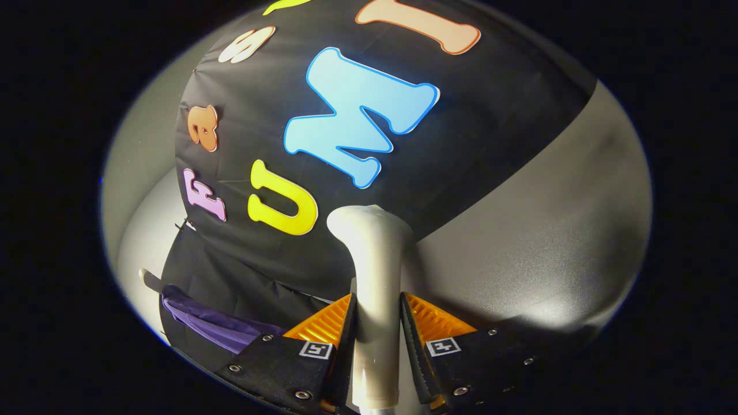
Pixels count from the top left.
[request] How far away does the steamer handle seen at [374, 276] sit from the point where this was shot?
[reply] 13.7 cm.
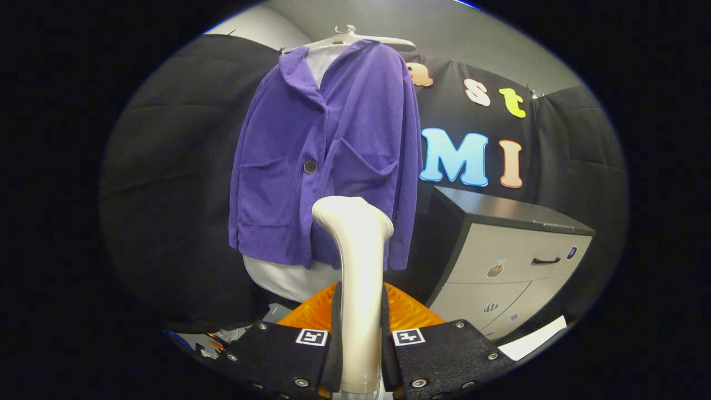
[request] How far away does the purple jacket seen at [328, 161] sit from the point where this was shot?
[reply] 25.5 cm.
